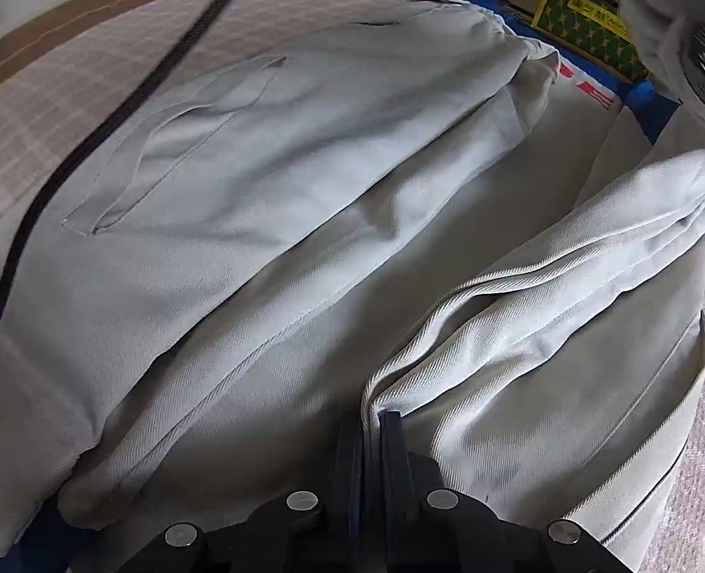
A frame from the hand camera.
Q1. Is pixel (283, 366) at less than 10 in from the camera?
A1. Yes.

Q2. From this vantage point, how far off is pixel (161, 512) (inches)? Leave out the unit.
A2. 3.9

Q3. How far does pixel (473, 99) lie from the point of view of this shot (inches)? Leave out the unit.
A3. 8.5

